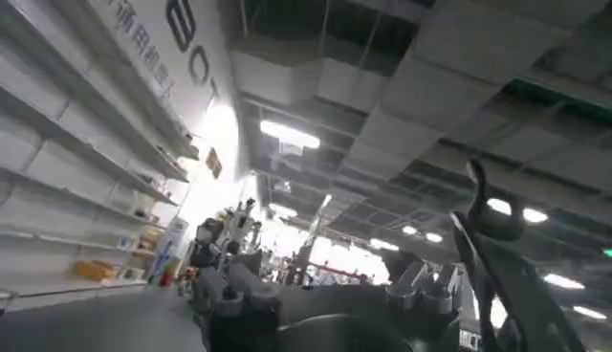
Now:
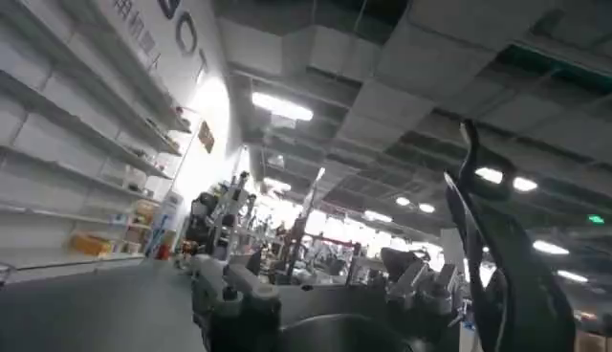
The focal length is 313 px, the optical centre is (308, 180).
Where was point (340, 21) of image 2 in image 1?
[347, 54]
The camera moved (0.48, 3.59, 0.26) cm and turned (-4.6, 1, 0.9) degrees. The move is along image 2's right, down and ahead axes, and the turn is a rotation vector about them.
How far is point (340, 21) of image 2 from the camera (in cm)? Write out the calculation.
In image 1: (347, 54)
Lens distortion: small
Without the rotation = (347, 54) rotated by (4.6, -1, -0.9) degrees = (341, 23)
Shift in y = 23 - 21 = 2 px, too small to triangulate
Estimated depth: about 323.4 cm
